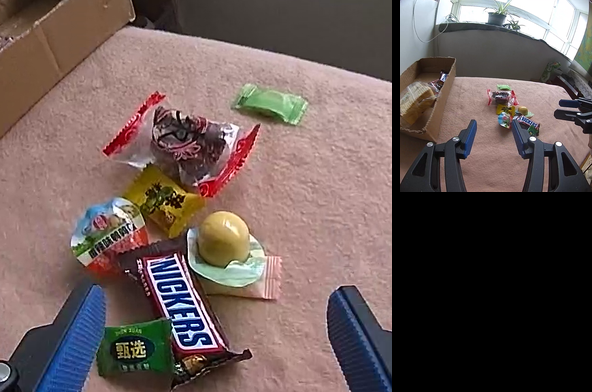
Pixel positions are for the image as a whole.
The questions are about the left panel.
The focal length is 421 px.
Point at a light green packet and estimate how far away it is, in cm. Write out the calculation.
Position in the image: (272, 104)
Edges: (236, 96), (305, 113)
Span in the image = sqrt((305 - 236)^2 + (113 - 96)^2) = 71 px
True span ≈ 4.9 cm
Distance = focal length * true span / span in the image = 421 * 4.9 / 71 = 29.1 cm
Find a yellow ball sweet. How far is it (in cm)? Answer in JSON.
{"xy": [224, 240], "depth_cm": 20.0}
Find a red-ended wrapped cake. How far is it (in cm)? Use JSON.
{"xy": [187, 141], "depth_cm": 23.4}
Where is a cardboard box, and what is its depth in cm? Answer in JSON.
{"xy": [75, 22], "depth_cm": 31.4}
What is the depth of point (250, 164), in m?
0.25
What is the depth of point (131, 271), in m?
0.21
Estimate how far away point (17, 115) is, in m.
0.31
